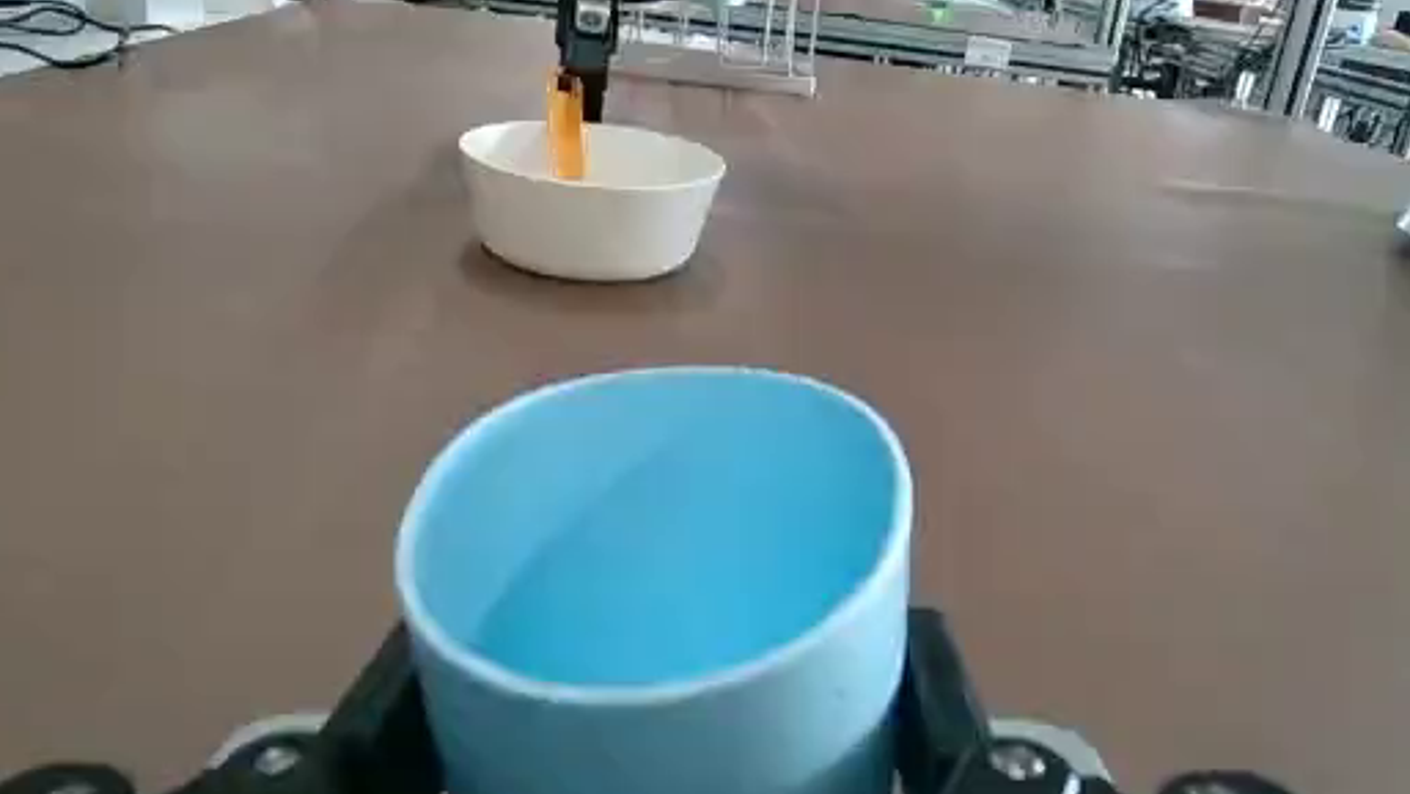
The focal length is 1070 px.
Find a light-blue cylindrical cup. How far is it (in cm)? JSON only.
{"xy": [658, 561], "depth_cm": 16.1}
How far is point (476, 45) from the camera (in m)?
1.054
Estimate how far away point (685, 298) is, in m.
0.452
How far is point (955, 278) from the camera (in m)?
0.524
